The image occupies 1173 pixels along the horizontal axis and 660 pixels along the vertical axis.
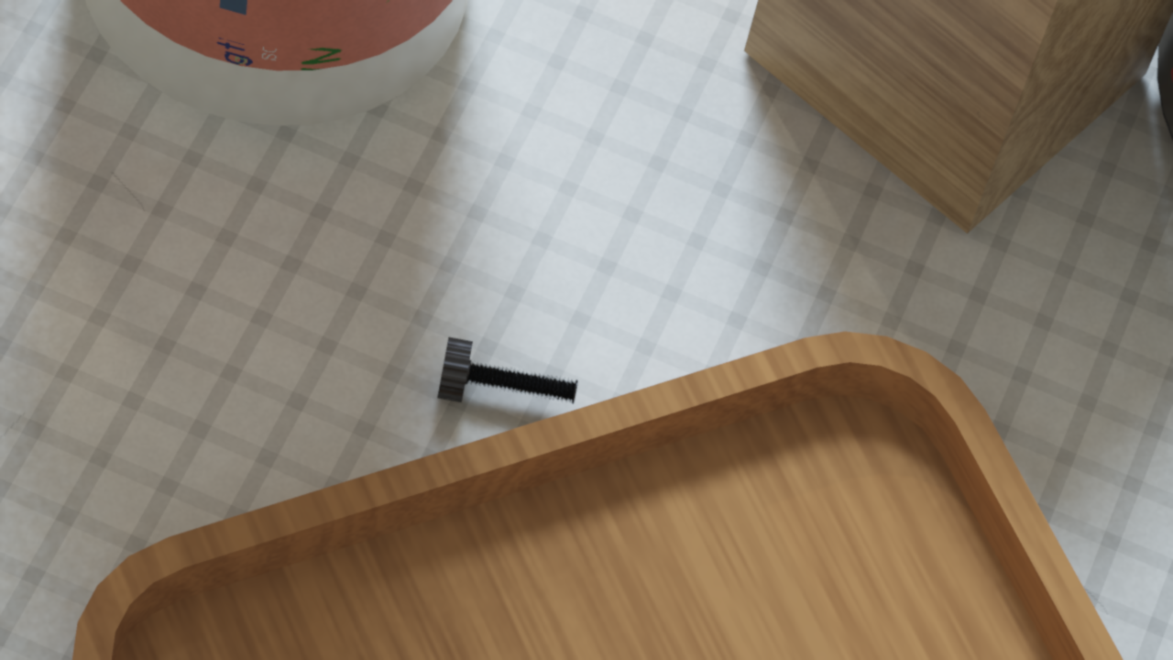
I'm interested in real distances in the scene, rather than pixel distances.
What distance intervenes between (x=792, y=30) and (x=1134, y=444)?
0.086 m

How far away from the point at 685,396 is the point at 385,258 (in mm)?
56

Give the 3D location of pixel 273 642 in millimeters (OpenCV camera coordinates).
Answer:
(-46, 46, 557)

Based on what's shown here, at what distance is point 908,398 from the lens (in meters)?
0.589

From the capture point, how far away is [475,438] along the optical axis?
1.915 feet

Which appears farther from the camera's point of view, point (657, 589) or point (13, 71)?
point (13, 71)

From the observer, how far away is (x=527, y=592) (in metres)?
0.567

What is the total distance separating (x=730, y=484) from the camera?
582mm

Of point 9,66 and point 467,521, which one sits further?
point 9,66

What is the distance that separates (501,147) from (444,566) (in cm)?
8.0

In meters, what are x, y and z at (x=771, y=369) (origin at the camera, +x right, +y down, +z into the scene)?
(0.028, 0.006, 0.582)

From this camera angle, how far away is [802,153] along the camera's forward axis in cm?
62.1

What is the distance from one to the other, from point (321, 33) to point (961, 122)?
0.332 feet

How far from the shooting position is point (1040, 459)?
23.43 inches

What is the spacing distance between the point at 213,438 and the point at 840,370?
0.316ft

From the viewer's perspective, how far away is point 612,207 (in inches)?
24.02

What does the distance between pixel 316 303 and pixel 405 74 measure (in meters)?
0.044

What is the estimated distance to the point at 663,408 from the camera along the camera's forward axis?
1.889 feet

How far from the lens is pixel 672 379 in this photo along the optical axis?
1.899 feet

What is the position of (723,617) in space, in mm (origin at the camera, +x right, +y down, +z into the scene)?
(20, 43, 569)
